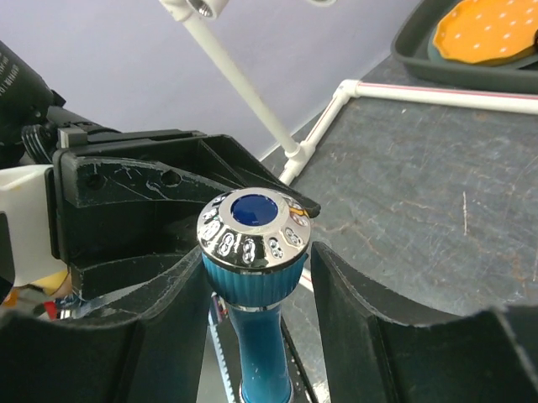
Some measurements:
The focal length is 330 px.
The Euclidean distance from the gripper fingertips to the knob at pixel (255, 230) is 3.6 cm.
